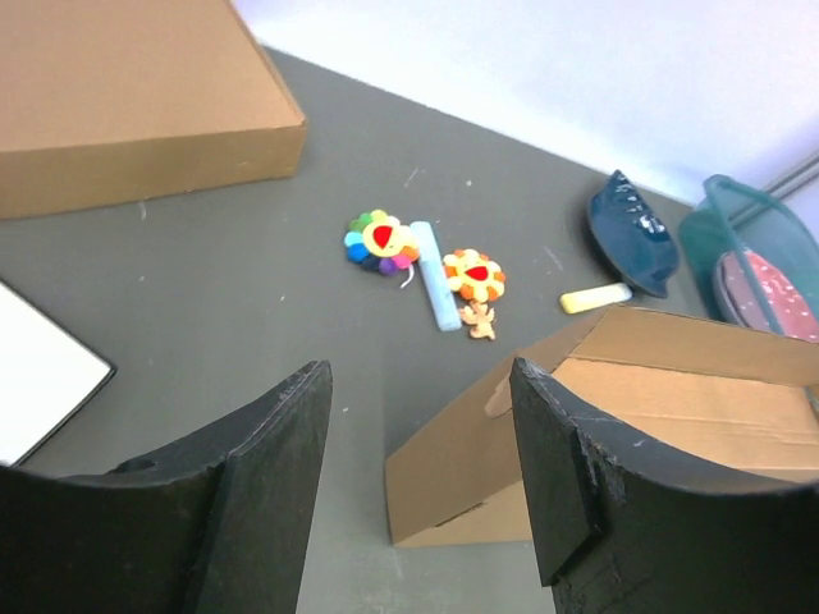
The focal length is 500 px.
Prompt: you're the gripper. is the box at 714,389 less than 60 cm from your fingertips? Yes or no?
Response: yes

